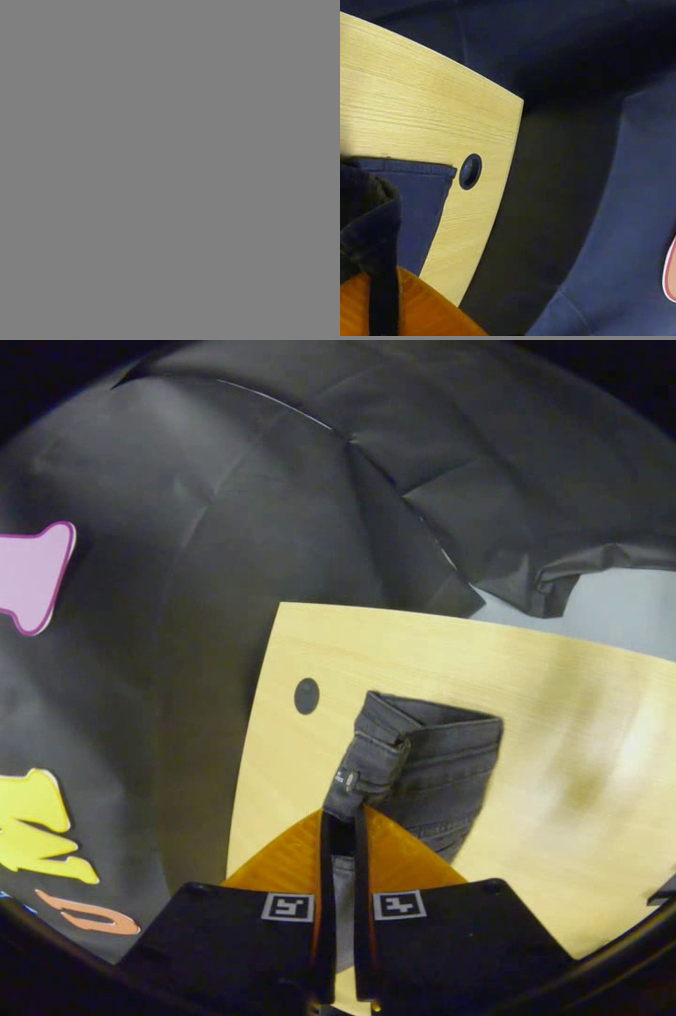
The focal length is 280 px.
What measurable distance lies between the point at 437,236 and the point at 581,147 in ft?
0.820

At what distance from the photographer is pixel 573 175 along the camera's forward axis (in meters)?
0.408

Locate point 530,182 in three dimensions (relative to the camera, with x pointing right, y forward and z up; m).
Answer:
(0.037, 0.445, -0.025)

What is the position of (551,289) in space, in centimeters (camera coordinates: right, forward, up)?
(8.6, 40.3, -20.9)

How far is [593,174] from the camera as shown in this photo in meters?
0.393

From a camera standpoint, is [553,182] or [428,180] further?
[553,182]

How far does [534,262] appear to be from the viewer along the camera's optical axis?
0.426m

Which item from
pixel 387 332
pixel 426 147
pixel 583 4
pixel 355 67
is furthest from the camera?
pixel 583 4

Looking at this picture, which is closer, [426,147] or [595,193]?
[426,147]

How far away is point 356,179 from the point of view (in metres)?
0.196

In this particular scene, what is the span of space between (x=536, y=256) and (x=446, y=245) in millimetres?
146

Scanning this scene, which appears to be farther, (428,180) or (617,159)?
(617,159)

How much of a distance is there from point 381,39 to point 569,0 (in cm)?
31.3

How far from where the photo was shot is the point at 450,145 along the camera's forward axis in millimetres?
335

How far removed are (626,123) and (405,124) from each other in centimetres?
30.2

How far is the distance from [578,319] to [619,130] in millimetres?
326

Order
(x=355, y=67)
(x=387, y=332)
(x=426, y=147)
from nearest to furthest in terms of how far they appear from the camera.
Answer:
(x=387, y=332), (x=355, y=67), (x=426, y=147)

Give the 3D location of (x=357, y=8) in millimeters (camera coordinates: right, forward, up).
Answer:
(-295, 463, 415)

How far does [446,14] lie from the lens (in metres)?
0.459

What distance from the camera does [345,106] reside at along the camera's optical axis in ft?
0.640

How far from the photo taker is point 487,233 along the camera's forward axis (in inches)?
19.80

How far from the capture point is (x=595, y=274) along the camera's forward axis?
39.2 centimetres

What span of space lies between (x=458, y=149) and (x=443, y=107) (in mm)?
70
